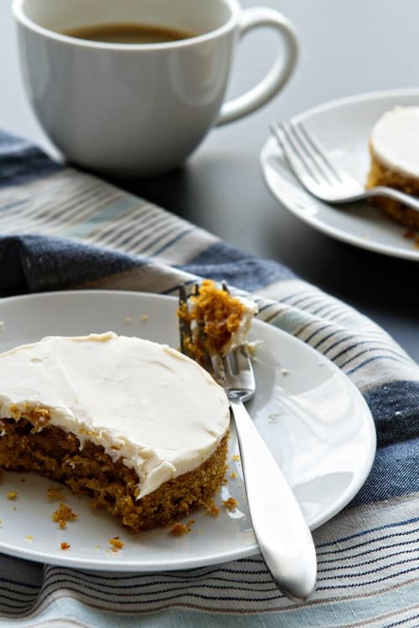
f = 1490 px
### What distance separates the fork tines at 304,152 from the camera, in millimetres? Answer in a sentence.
The depth of the fork tines at 304,152 is 767 millimetres.

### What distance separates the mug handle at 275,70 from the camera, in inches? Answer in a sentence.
The mug handle at 275,70 sits 31.7 inches from the camera.

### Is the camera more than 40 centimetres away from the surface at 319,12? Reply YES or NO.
YES

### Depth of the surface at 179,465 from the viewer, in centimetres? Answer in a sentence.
The camera sees the surface at 179,465 at a depth of 55.8 centimetres.

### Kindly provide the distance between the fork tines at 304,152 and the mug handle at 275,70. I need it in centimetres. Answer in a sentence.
Measured in 3D, the distance from the fork tines at 304,152 to the mug handle at 275,70 is 6.2 centimetres.

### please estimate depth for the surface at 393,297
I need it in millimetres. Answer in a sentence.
The surface at 393,297 has a depth from the camera of 701 millimetres.

